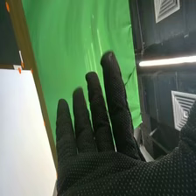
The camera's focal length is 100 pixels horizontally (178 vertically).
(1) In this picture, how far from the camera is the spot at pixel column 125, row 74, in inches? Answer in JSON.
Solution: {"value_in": 45.9}
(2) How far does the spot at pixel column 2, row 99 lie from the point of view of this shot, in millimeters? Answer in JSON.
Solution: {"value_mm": 233}
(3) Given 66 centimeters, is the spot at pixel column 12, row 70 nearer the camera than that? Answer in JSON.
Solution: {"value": true}
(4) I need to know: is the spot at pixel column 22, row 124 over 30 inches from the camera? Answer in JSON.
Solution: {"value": false}
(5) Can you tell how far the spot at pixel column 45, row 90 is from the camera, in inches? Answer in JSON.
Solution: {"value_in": 39.7}
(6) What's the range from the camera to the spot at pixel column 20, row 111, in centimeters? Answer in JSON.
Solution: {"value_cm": 28.5}
